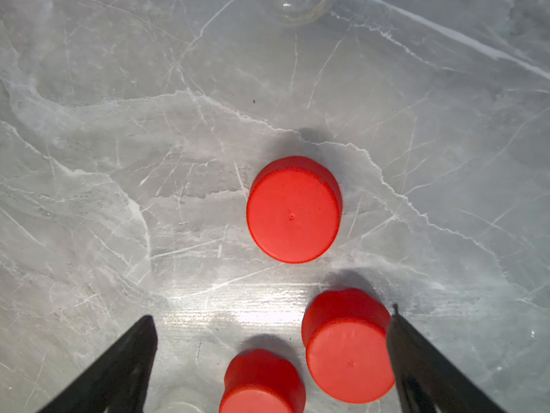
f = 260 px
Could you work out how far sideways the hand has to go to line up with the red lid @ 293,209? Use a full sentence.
The TCP must translate sideways to align with the red lid @ 293,209, by 1.4 centimetres right.
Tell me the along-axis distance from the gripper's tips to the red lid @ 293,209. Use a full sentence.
Only counting the approach direction, the red lid @ 293,209 is forward of the fingertip plane by 8.8 centimetres.
